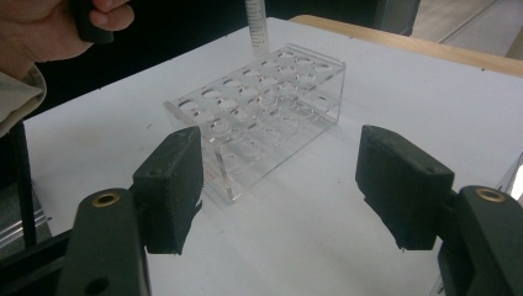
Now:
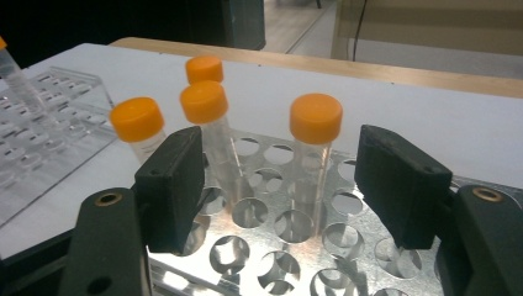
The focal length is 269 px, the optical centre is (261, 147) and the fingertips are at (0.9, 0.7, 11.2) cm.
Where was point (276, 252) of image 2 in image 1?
out of view
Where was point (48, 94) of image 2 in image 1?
[294, 73]
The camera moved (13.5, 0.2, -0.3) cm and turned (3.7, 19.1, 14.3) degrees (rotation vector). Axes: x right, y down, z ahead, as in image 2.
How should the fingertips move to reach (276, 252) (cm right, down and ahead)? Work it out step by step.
In image 1: out of view, so can't triangulate
Depth by eye ~ 12.1 cm
Right of the camera = (x - centre x) * depth / focal length = (276 - 261) * 12.1 / 269 = 0.7 cm
Down from the camera = (y - centre y) * depth / focal length = (252 - 147) * 12.1 / 269 = 4.7 cm
Offset = (right, down, depth) - fingertips = (0.7, 4.7, 12.1) - (0.9, 0.7, 11.2) = (-0.2, 4.0, 0.9) cm
Would the fingertips close on that exact spot? no
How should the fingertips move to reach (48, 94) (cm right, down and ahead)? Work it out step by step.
In image 1: (294, 73)
Lens distortion: small
With the camera's turn undone = (294, 73) rotated by (-3.7, -19.1, -14.3) degrees = (187, 95)
Parallax in x = 187 - 48 = 139 px
Pixels from centre = 187 - 261 = -74 px
Depth = (focal length * move right - pixels from centre * move ahead) / parallax = (269 * 13.5 - (-74) * (-0.3)) / 139 = (3631.5 - 22.2) / 139 = 3609.3 / 139 = 26.0 cm
Right of the camera ~ -20.8 cm
Down from the camera ~ -5.2 cm
Offset = (right, down, depth) - fingertips = (-20.8, -5.2, 26.0) - (0.9, 0.7, 11.2) = (-21.7, -5.9, 14.8) cm
Would the fingertips close on that exact spot? no
